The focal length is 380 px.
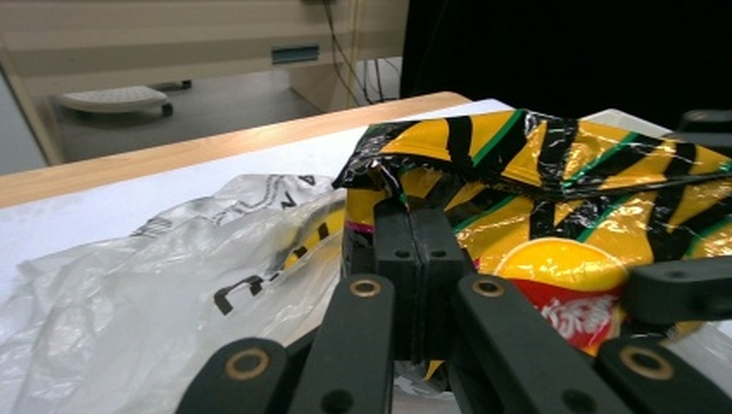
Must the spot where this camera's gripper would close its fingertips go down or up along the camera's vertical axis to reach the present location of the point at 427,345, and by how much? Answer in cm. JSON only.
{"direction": "down", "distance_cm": 2.3}

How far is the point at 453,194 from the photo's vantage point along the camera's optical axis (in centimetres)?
11.7

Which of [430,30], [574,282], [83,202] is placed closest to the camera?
[574,282]

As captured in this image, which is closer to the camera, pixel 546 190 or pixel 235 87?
pixel 546 190

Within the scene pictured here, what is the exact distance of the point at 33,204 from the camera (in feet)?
1.125

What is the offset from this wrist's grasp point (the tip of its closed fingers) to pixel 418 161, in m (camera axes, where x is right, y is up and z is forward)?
(0.005, 0.020, -0.007)

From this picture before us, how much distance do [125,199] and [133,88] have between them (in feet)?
5.370

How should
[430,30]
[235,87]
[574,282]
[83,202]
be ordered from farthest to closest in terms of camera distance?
[235,87], [430,30], [83,202], [574,282]

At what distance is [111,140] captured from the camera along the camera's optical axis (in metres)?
1.517

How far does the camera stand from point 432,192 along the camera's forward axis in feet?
0.381

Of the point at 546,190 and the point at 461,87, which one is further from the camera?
the point at 461,87

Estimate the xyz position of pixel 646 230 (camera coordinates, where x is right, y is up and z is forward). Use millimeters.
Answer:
(85, -7, 113)

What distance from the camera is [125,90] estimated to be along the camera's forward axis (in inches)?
65.06

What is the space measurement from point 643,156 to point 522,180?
4.7 cm

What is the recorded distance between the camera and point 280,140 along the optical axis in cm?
50.6

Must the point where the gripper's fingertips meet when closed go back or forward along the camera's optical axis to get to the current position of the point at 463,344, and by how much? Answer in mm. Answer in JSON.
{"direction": "back", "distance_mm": 41}

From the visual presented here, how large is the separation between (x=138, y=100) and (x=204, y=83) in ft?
1.713

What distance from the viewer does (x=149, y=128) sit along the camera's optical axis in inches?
63.81

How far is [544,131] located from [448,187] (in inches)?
1.57

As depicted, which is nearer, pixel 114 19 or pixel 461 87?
pixel 114 19

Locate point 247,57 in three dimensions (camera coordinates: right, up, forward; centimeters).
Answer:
(-44.8, 56.5, 141.0)

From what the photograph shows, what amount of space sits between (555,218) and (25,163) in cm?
154.3

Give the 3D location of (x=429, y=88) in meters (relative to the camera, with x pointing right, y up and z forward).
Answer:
(0.257, 0.488, 1.540)

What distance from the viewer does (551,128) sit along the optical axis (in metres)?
0.126

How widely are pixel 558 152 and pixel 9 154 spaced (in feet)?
5.013

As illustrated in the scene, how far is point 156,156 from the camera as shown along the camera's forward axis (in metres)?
0.452

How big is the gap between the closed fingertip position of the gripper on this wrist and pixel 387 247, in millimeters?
29
